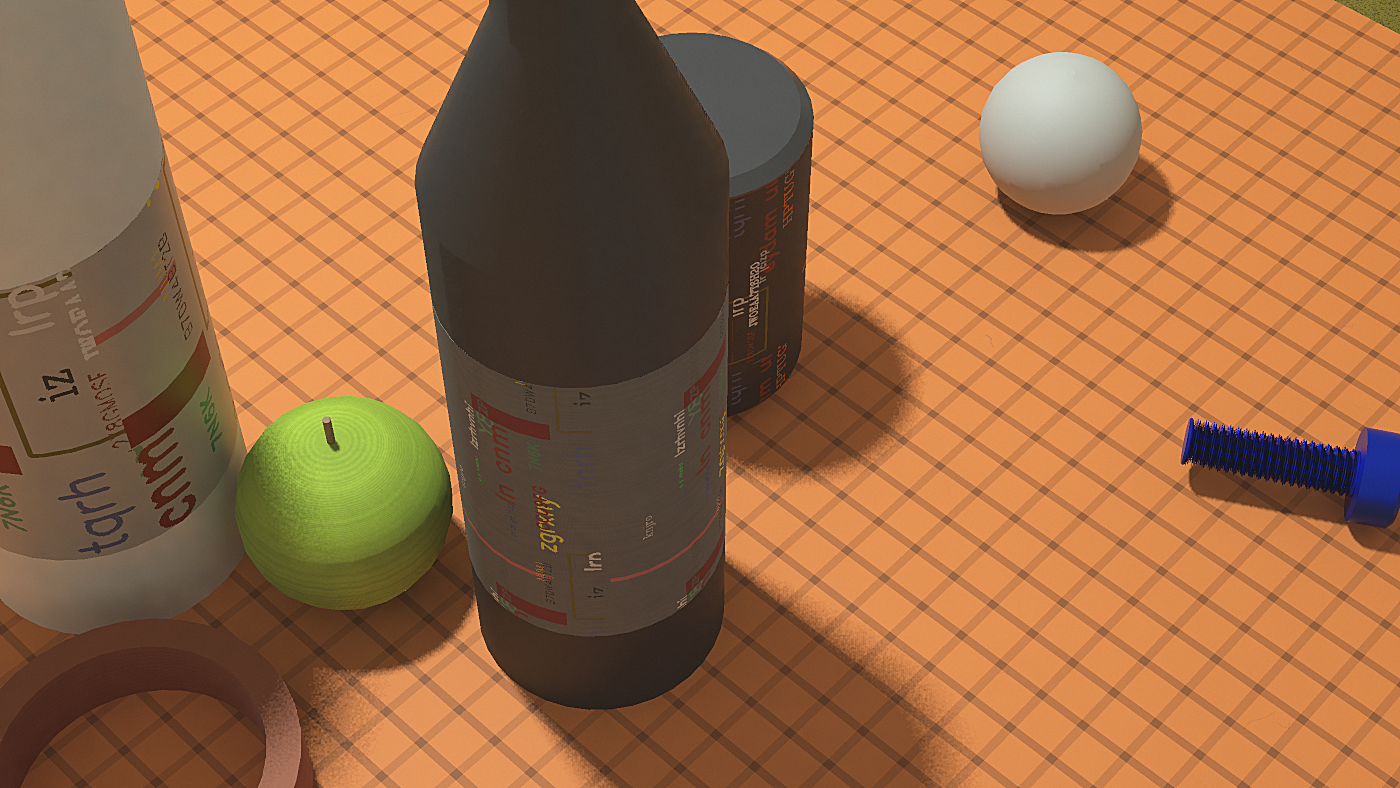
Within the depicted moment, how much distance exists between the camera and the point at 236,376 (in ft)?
2.334

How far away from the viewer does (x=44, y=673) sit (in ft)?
1.997

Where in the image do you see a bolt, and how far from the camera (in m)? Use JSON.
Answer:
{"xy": [1309, 465], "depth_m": 0.662}

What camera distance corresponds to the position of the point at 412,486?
61.9 cm

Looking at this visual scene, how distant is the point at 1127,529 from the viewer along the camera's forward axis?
0.670m

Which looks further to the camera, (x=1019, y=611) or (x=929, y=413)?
(x=929, y=413)

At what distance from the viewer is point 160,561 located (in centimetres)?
62.9

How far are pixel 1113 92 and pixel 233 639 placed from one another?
34.5 centimetres

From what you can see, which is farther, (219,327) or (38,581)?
(219,327)

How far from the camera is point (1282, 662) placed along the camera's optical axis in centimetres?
63.9

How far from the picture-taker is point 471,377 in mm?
526

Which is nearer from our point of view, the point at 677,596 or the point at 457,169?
the point at 457,169

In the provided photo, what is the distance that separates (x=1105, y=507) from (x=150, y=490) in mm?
296

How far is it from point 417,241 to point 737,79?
0.530 ft

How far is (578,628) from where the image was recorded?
595 mm

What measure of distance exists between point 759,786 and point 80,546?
20.8cm

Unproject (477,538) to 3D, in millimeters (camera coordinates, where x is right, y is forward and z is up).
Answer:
(-62, 590, -40)

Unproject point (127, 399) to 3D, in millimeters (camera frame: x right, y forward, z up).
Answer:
(-156, 576, -2)
